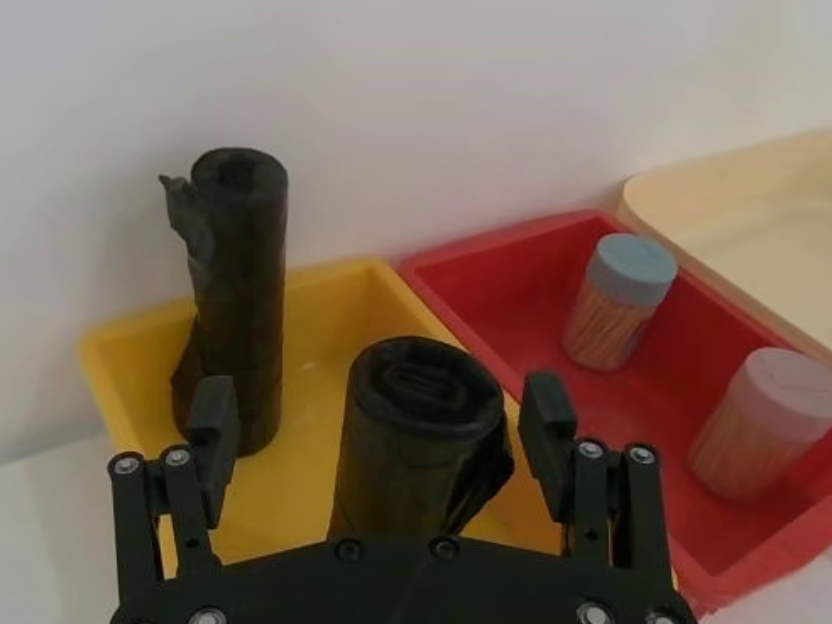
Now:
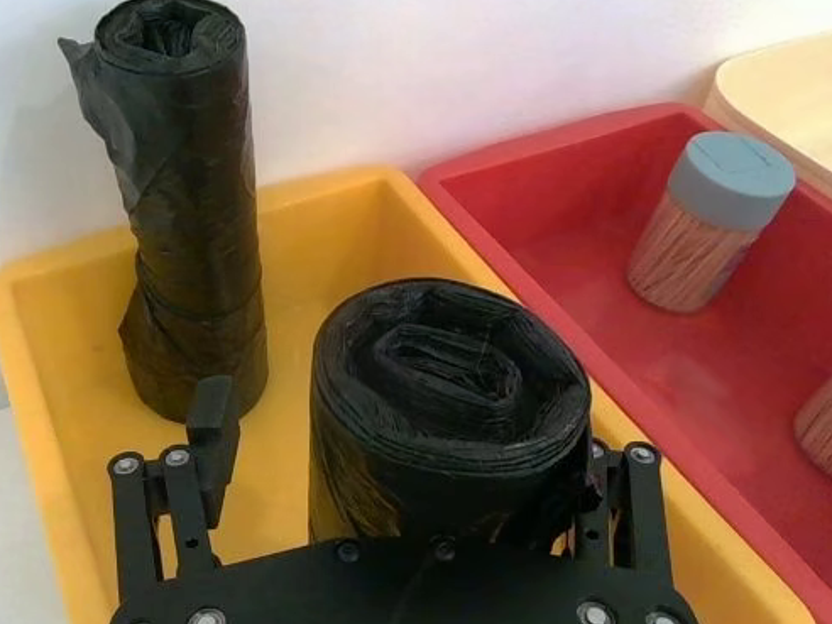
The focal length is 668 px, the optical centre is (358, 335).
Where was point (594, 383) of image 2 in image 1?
hidden
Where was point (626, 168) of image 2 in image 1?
[557, 259]
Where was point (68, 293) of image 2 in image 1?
[136, 351]
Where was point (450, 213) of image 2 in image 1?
[422, 294]
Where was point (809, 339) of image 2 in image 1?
[697, 390]
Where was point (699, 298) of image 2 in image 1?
[615, 360]
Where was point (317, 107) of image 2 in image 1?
[323, 215]
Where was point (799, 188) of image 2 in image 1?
[681, 276]
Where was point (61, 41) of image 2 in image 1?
[161, 177]
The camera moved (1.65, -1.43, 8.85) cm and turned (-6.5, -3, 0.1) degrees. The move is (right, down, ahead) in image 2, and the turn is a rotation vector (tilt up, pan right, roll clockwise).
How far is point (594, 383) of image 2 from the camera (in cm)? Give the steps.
Same point in image 1: hidden, so can't triangulate
Estimated depth ≈ 21.6 cm
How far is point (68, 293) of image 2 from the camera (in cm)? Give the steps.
Same point in image 1: (136, 351)
Lens distortion: small
Without the rotation = (136, 351) rotated by (6.5, 3, -0.1) degrees = (173, 276)
Shift in x = 173 − 68 = 105 px
Pixels from centre = 173 − 358 = -185 px
Depth = (focal length × move right − pixels from centre × move ahead) ÷ shift = (668 × 1.65 − (-185) × 8.85) ÷ 105 = (1102.2 − (-1637.25)) ÷ 105 = 2739.45 ÷ 105 = 26.1 cm
